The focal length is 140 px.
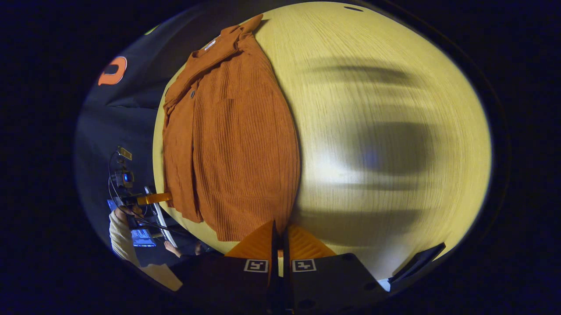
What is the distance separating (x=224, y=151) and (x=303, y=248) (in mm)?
160

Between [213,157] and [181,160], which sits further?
[181,160]

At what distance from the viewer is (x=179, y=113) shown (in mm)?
275

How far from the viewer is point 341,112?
0.370ft

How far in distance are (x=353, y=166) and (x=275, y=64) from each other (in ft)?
0.562

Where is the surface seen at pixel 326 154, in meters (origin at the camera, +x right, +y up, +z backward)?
(0.041, 0.007, -0.121)

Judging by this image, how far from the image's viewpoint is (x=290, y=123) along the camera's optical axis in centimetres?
13.2

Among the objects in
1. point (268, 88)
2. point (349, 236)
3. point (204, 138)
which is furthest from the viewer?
point (204, 138)

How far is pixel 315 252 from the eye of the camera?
0.259ft

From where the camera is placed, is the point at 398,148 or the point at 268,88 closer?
the point at 398,148

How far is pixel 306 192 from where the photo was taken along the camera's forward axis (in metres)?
0.131

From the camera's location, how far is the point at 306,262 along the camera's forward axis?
0.062 m

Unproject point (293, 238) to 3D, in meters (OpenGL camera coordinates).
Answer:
(0.011, -0.076, -0.104)

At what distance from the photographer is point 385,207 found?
9.3 cm

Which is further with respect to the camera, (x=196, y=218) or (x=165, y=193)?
(x=165, y=193)

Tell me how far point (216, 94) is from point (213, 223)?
245mm

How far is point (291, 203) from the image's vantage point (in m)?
0.132

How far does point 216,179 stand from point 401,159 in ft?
0.743

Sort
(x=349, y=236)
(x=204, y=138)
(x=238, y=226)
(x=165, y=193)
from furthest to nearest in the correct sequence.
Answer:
(x=165, y=193)
(x=204, y=138)
(x=238, y=226)
(x=349, y=236)

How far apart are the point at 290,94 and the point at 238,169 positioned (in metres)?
0.117

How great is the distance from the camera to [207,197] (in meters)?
0.198

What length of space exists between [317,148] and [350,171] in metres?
0.038

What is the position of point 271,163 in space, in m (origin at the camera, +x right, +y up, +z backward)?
(-0.010, -0.003, -0.145)
